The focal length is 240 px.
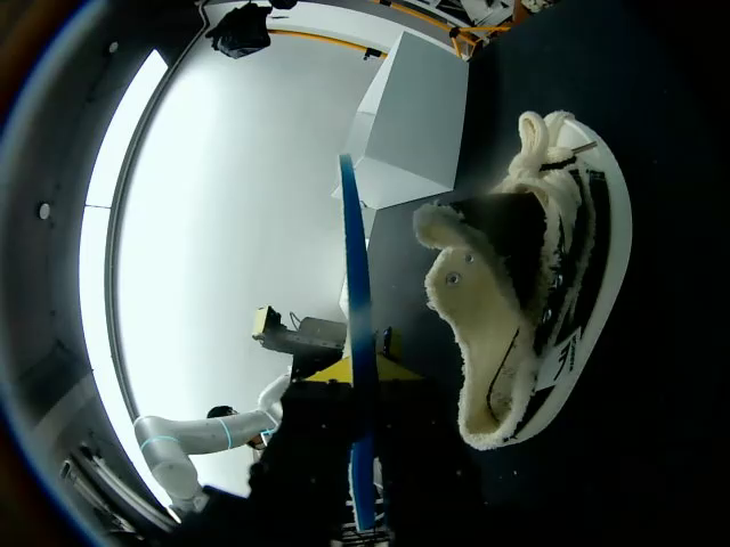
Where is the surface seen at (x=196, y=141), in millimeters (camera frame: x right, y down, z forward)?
(-1111, -849, 1090)

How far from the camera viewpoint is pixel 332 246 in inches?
55.32

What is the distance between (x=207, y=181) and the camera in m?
1.15

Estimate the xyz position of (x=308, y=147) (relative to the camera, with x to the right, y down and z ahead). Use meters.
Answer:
(-0.361, -0.764, 1.298)

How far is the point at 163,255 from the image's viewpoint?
3.601 ft

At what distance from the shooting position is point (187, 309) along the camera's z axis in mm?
1179

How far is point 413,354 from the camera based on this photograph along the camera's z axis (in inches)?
13.46

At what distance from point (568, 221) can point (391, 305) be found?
1.260ft

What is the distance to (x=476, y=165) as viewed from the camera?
0.907 feet

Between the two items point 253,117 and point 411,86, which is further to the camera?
point 253,117

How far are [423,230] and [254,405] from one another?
5.651 feet

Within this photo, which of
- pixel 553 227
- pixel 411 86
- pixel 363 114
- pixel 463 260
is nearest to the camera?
pixel 553 227

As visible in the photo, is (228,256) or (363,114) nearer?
(363,114)

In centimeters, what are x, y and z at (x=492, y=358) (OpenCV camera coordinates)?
(9.3, 6.4, 15.3)

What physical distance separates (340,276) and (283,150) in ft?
2.80

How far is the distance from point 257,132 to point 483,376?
1.61 m

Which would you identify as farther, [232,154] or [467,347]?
[232,154]

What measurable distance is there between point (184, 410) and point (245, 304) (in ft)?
3.59

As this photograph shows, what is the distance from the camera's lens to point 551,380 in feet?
0.31

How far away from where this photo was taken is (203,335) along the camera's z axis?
1.22m

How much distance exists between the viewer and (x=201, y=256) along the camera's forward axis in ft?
3.89

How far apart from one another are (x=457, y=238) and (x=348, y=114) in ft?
5.31

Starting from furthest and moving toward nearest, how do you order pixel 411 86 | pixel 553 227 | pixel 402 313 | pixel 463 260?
pixel 402 313 > pixel 411 86 > pixel 463 260 > pixel 553 227
